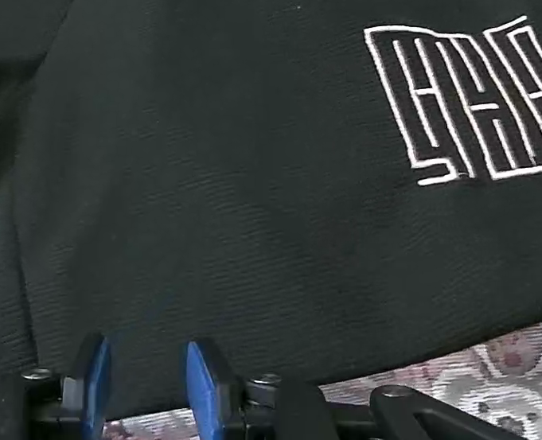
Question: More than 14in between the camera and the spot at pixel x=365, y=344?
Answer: No.

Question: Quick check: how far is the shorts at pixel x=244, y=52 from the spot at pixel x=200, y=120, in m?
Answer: Best guess: 0.039m.

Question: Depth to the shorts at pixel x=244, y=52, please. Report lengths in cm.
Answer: 24.3cm, roughly.

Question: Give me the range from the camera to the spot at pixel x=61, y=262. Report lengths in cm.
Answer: 19.8cm or so.

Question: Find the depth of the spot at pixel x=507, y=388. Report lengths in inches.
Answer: Approximately 7.0in.

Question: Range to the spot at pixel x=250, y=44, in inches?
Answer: About 9.6in.

